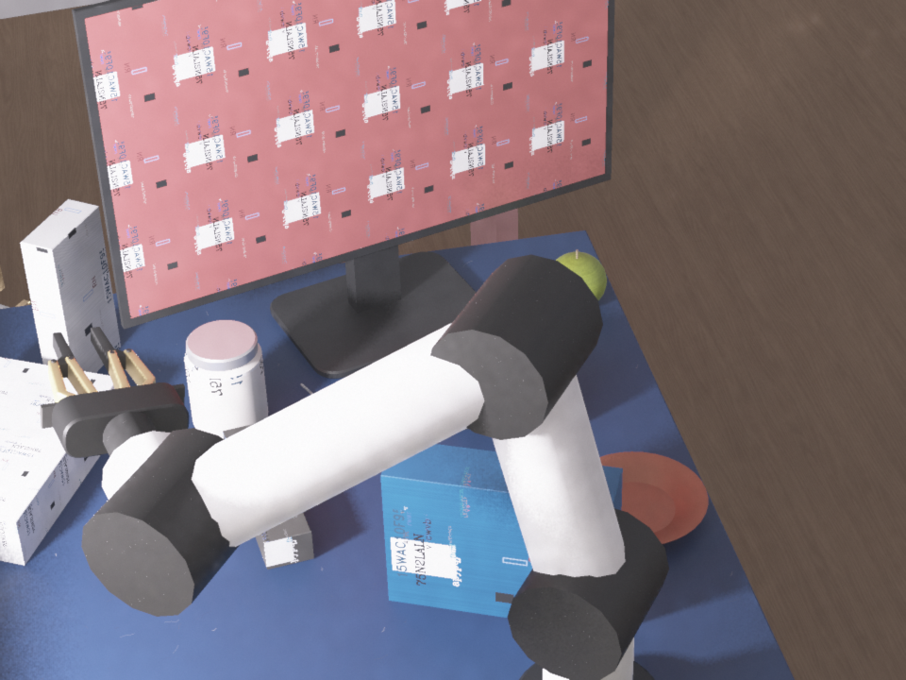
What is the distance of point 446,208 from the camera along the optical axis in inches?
86.91

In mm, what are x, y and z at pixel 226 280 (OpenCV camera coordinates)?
(-242, -63, 2117)

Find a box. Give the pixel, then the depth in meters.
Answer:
[71,282], 2.091 meters

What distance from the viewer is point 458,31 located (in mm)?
2089

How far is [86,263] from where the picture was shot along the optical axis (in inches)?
83.09

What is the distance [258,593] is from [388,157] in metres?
0.513

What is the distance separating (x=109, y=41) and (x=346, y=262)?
0.430 meters

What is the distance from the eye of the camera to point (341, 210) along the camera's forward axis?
2.140 metres

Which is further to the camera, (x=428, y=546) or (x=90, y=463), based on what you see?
(x=90, y=463)

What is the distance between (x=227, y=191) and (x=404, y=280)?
0.998 ft

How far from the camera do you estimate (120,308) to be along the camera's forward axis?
6.809ft

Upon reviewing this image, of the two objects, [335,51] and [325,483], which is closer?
[325,483]

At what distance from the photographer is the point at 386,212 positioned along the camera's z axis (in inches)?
85.47

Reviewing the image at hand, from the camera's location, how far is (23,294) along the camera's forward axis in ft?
11.846

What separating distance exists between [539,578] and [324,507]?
436 millimetres

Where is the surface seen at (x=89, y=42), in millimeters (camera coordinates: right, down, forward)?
(-347, -283, 1894)

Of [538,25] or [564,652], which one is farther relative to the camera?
[538,25]

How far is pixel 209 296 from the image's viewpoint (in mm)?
2119
